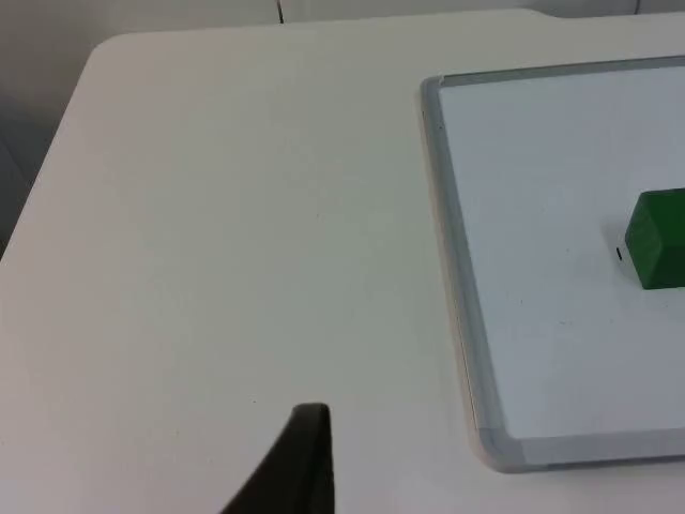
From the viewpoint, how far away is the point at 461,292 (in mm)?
472

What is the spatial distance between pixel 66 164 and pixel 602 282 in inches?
18.16

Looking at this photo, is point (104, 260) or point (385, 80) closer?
point (104, 260)

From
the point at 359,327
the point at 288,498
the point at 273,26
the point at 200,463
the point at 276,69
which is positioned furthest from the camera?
the point at 273,26

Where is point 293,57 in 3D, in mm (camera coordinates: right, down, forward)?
(-55, -219, 682)

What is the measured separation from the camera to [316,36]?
703 mm

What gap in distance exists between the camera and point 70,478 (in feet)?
1.315

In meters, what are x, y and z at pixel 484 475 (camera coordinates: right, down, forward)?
(0.080, 0.121, 0.386)

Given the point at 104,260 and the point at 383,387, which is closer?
the point at 383,387

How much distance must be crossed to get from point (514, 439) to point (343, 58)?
0.435 meters

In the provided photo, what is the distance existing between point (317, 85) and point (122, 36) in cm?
24.4

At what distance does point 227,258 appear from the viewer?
1.668 feet

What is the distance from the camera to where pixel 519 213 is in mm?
517

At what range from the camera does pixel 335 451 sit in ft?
1.318

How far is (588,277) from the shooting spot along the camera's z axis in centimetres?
47.1

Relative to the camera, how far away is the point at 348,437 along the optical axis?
0.407 m

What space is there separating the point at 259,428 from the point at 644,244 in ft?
0.932

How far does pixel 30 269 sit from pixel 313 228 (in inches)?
8.70

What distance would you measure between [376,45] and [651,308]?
0.392 meters

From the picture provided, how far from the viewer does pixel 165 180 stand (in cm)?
57.2

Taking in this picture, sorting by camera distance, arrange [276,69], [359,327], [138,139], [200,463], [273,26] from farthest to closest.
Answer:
[273,26]
[276,69]
[138,139]
[359,327]
[200,463]

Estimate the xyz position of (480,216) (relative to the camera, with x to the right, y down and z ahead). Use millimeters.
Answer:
(105, -41, 517)

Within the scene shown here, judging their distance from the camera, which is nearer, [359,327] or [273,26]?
[359,327]
